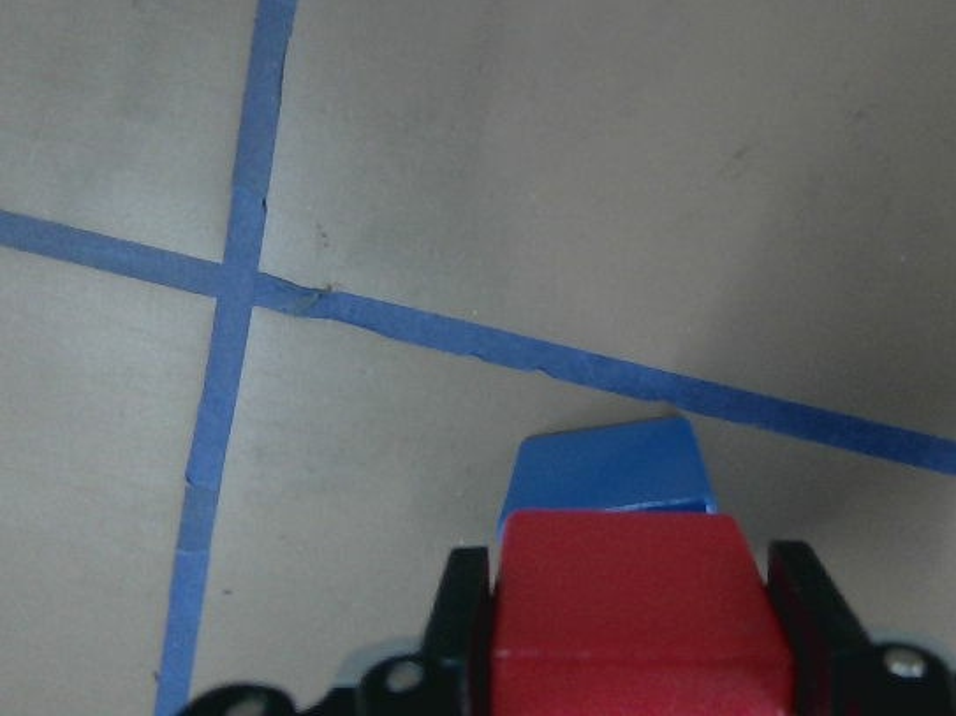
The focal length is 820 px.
Looking at this frame, how far are the fingertips from the red block @ column 631, row 614?
1.9 cm
